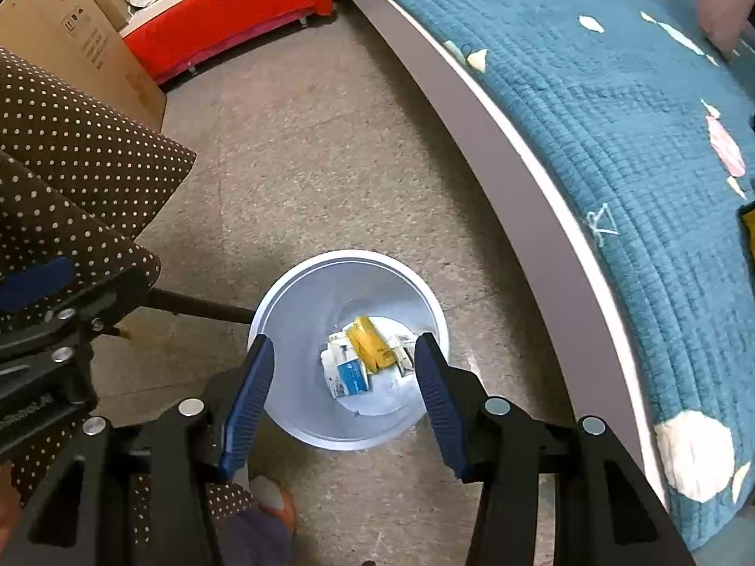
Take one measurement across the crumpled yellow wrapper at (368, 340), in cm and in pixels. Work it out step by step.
Real size ~ 10.0 cm
Edge pixels: (355, 320), (385, 368)
Size in the image = sqrt((385 - 355)**2 + (368 - 320)**2) = 57 px
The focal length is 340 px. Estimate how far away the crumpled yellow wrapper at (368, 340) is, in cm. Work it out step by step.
Distance from the camera = focal length * real size / size in the image = 340 * 10.0 / 57 = 59.6 cm
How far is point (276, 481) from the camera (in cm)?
55.7
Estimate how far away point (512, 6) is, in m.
0.344
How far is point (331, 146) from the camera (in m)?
0.852
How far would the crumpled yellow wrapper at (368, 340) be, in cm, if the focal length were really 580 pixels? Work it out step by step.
Distance from the camera = focal length * real size / size in the image = 580 * 10.0 / 57 = 101.8 cm
